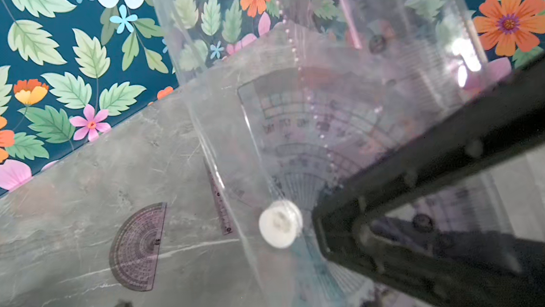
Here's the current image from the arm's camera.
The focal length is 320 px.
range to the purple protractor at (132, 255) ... 0.357 metres
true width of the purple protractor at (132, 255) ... 0.055 metres
